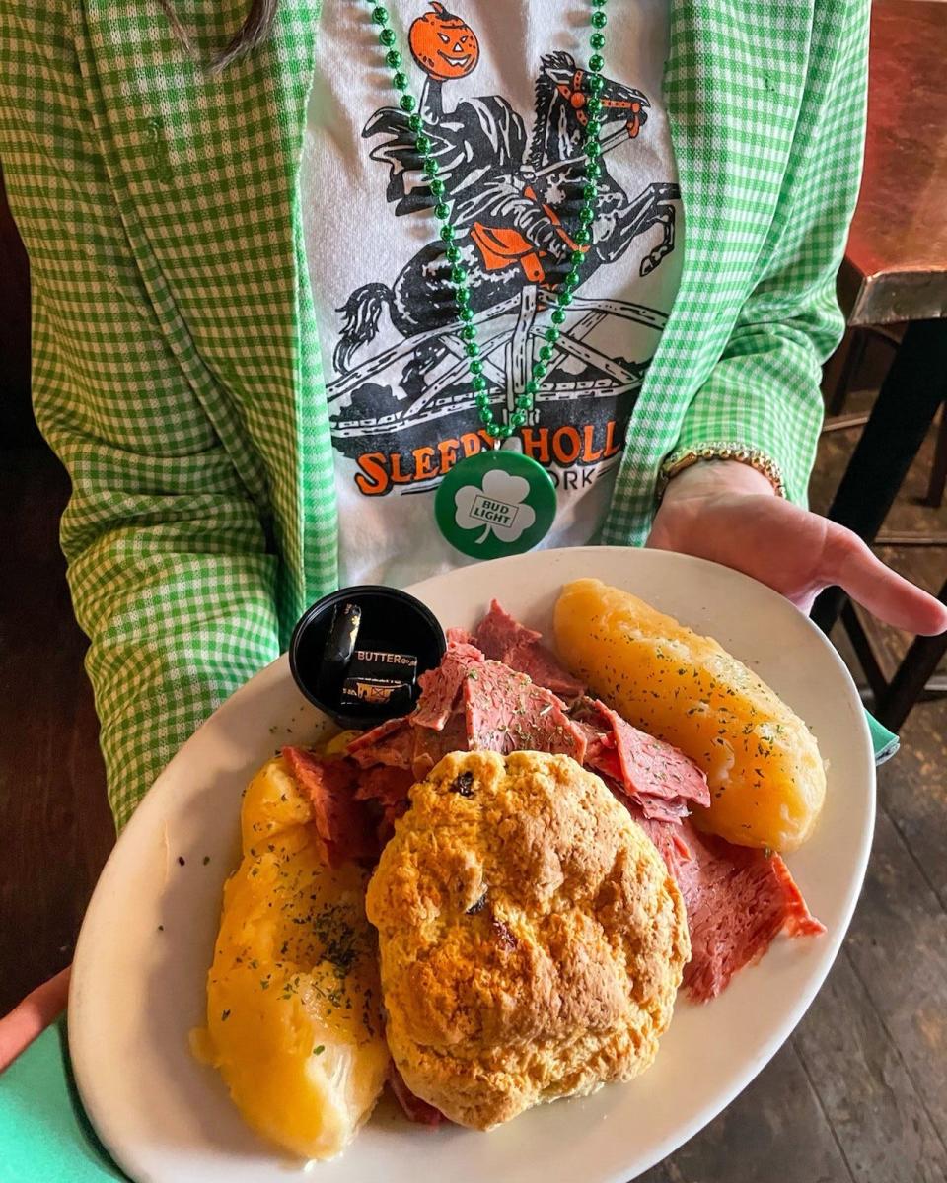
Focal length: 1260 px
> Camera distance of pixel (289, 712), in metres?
Roughly 0.503 metres from the viewpoint.
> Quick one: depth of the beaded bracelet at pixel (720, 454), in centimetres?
Roughly 60.9 centimetres from the viewpoint.
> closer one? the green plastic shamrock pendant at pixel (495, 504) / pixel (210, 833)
The closer one is pixel (210, 833).
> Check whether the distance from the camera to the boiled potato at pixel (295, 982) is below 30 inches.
yep
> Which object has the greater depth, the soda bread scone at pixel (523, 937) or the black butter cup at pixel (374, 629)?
That would be the black butter cup.
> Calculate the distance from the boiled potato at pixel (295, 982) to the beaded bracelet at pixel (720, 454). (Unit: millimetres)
Around 323 millimetres, point to point.
